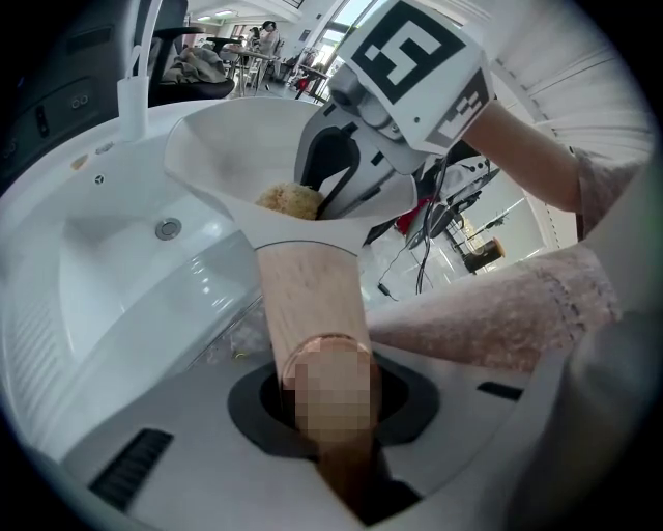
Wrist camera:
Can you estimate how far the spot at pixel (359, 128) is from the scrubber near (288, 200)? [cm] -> From the scrubber near (288, 200) to the spot at pixel (359, 128) it is 8.6 cm.
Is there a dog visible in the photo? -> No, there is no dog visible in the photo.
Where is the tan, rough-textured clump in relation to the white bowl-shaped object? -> The tan, rough-textured clump is inside the white bowl-shaped object.
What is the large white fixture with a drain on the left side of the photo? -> It is a wash basin.
